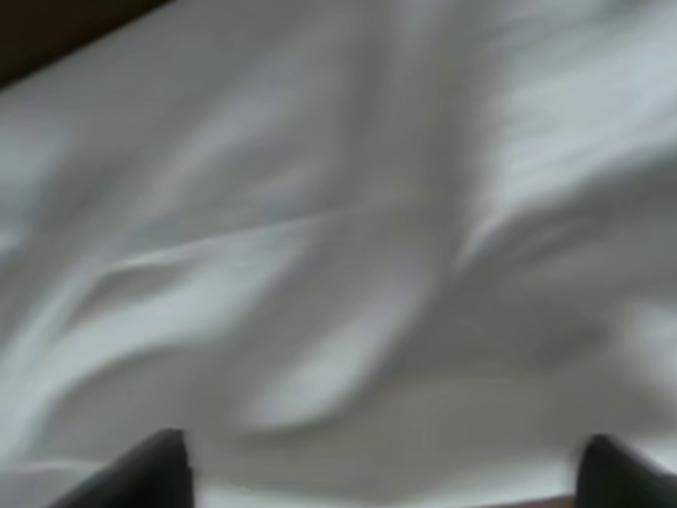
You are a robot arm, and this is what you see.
Q1. How far forward must the end effector still travel before its fingertips draw even with the white fabric at (364, 228)? Give it in m.
A1. 0.064

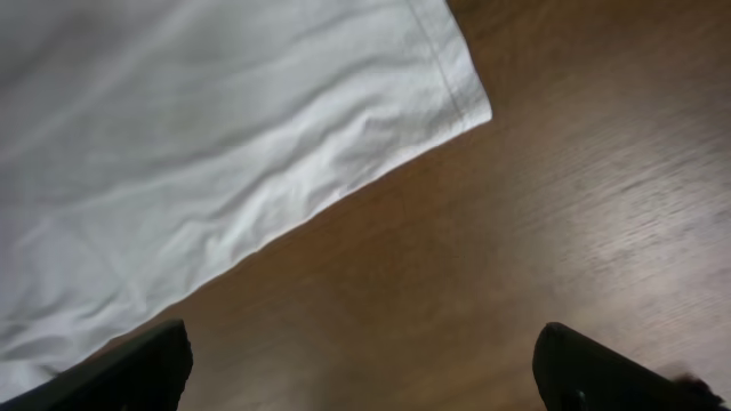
Q2. How far forward must the end effector still travel before its fingertips draw even with the white fabric at (203, 114)? Give it in m.
A2. 0.198

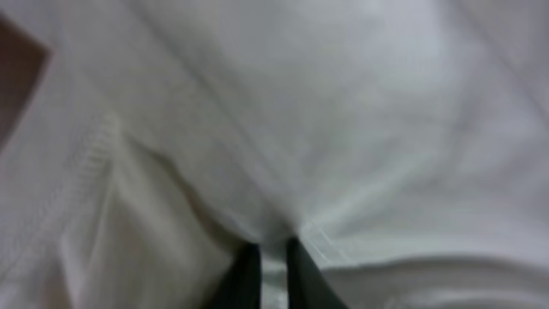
Q3. How far forward must the end effector still travel before its fingertips draw even with the white fabric at (341, 118)? Give it in m.
A3. 0.026

